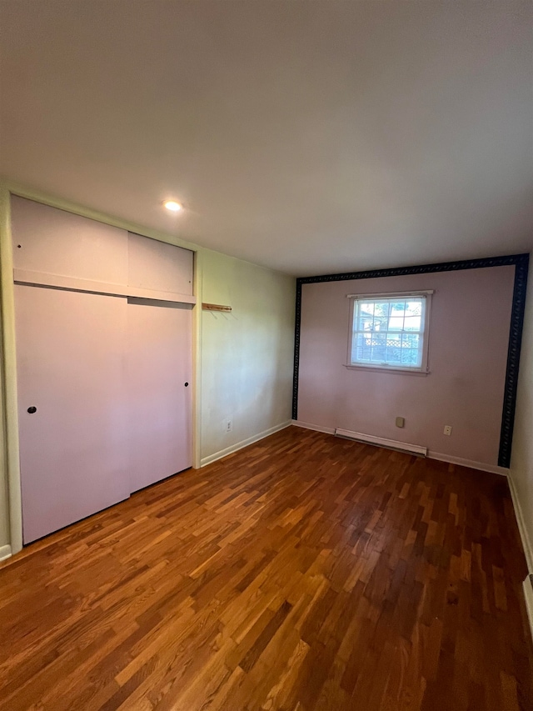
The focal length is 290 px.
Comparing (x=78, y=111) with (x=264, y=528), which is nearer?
(x=78, y=111)

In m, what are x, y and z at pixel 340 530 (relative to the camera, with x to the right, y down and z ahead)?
(0.58, 1.37, 2.25)

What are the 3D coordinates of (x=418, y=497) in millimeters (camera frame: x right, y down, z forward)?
(1448, 1348, 2730)

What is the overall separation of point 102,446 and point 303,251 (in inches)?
106

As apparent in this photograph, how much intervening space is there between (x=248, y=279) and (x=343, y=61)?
277 centimetres

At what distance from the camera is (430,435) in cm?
363

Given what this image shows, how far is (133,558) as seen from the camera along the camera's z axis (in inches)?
75.0

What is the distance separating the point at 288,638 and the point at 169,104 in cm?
246

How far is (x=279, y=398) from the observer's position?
4.50 m

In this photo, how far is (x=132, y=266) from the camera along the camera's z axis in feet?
8.14

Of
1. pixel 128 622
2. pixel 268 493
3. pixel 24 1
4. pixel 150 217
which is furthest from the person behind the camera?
pixel 268 493

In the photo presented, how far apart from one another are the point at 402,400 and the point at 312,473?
5.33ft

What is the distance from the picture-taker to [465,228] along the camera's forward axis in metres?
2.38

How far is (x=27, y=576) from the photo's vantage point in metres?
1.75

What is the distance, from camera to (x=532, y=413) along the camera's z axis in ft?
7.08

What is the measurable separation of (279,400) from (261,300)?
1591 mm

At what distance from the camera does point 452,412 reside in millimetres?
3490

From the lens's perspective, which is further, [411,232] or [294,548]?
[411,232]

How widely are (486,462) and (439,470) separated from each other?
0.56m

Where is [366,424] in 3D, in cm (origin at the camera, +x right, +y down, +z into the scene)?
(143, 99, 411)

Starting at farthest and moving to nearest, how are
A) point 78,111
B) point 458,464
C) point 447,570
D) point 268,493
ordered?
1. point 458,464
2. point 268,493
3. point 447,570
4. point 78,111

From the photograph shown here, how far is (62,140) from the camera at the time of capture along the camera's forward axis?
137 cm
